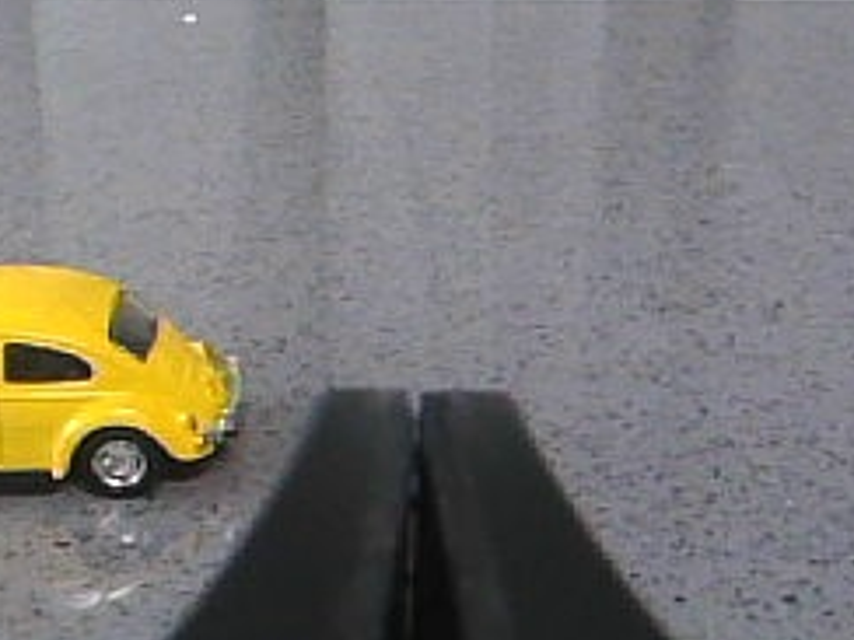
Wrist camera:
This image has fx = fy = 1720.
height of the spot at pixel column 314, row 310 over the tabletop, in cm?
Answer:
0.0
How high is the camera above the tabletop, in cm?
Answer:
19.9
